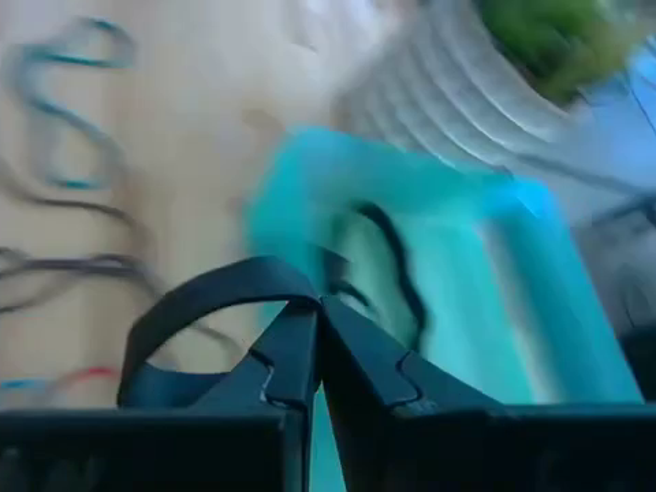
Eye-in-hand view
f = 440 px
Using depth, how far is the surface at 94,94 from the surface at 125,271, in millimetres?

roughly 106 mm

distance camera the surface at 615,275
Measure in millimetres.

roughly 2690 mm

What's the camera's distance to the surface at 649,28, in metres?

roughly 0.266 m

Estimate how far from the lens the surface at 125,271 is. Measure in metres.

roughly 0.211 m

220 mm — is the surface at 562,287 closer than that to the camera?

no

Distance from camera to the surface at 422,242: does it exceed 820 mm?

no

